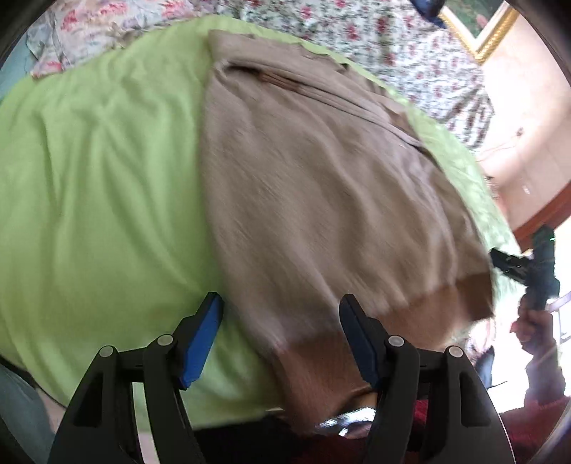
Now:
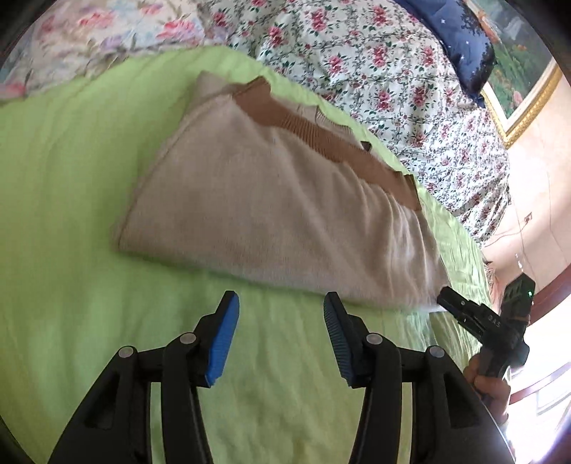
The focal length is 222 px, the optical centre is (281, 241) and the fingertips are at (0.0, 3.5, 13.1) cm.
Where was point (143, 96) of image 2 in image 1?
[170, 55]
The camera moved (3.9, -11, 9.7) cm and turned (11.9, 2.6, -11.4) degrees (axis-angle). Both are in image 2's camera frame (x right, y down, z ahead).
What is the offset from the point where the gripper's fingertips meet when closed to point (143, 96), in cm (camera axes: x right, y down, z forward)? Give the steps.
Same point in image 1: (170, 55)
Lens distortion: too large to triangulate
Estimated depth ~ 18.3 cm
Right of the camera ~ -16.4 cm
Down from the camera ~ -17.3 cm
From the fingertips = (right, down, depth) - fingertips = (-16.4, -17.3, 18.3) - (0.0, 3.5, 13.1) = (-16.4, -20.8, 5.2) cm
Between the fingers? no
